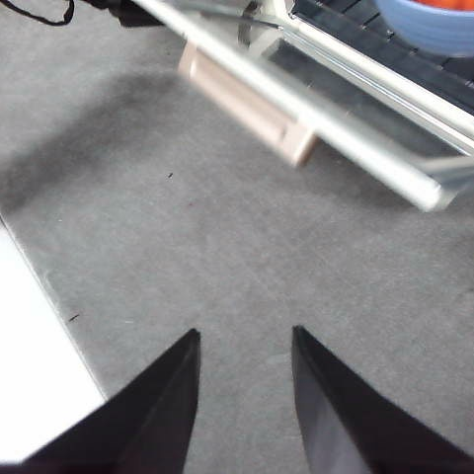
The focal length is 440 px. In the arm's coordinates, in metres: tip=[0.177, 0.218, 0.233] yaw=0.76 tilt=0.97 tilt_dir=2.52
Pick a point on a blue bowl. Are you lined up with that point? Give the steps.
Blue bowl: at (453, 30)
Where the gripper would land if it went straight down: (323, 448)
Offset right in the picture ≈ 0.107 m
Offset up in the picture ≈ 0.199 m
Picture right, in the arm's axes = (cos(yaw), sin(yaw)) = (cos(0.76), sin(0.76)) = (0.725, 0.689)
Picture up, in the arm's axes = (-sin(yaw), cos(yaw)) = (-0.689, 0.725)
Move = offset right · picture right + offset up · picture up = 0.107 · (0.725, 0.689) + 0.199 · (-0.689, 0.725) = (-0.060, 0.218) m
New position = tip + move = (0.177, 0.218) + (-0.060, 0.218) = (0.117, 0.436) m
Length of the move = √((-0.060)² + 0.218²) = 0.226 m
Lined up (within 0.02 m)? 0.226 ≥ 0.02, so no
